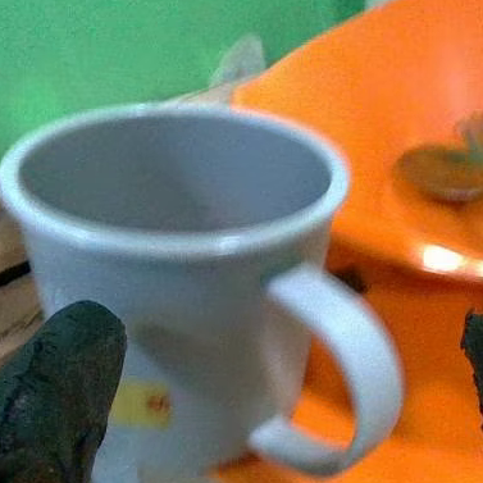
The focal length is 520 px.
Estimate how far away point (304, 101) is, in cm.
22.3
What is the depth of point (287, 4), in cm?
34.0
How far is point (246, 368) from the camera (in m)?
0.126
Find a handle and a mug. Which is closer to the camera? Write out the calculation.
Handle: pixel (313, 296), depth ≈ 11.0 cm
Mug: pixel (222, 210), depth ≈ 16.8 cm
Compare the depths: 11.0 < 16.8
Closer to the camera: handle
